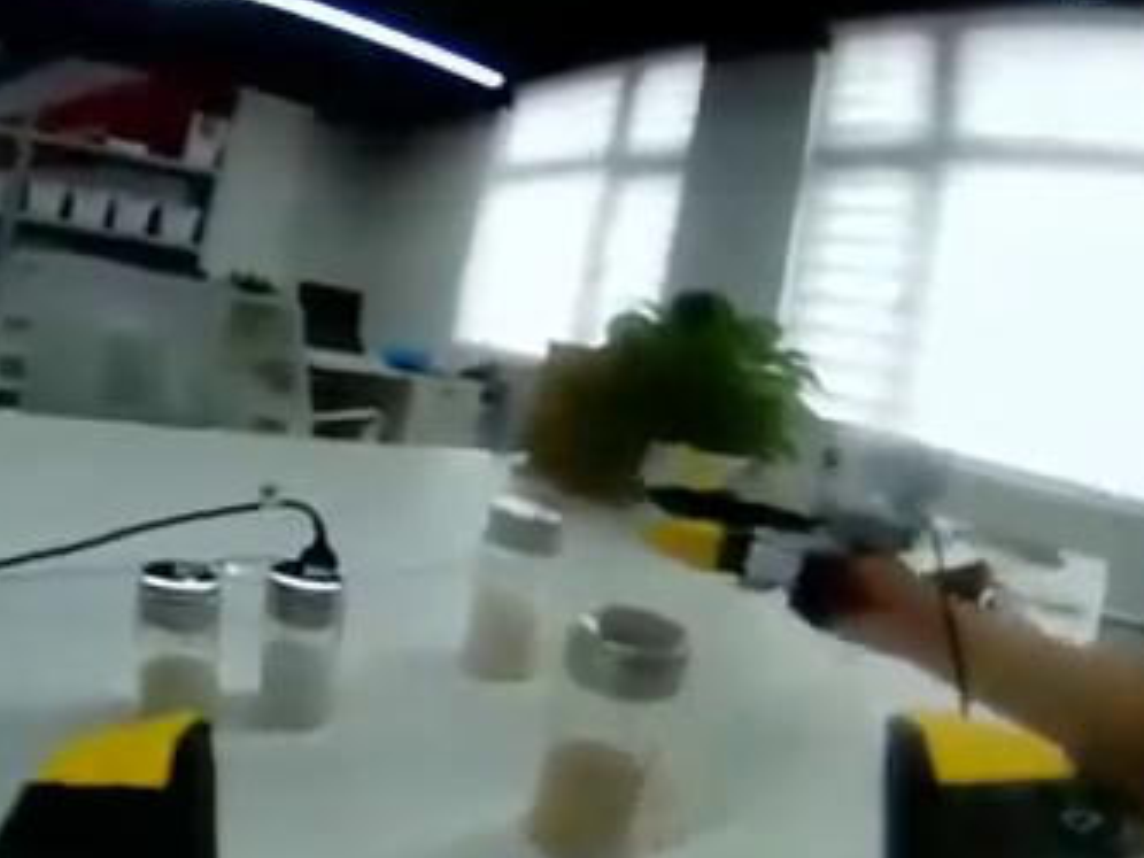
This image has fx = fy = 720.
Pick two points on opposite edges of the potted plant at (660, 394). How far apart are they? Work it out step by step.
True span ≈ 47.4 cm
Opposite edges: (533, 427), (800, 359)
Span in the image = √((800 - 533)² + (427 - 359)²) = 276 px
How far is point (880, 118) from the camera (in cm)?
252.2
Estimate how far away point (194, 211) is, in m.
4.424
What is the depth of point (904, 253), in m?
2.442
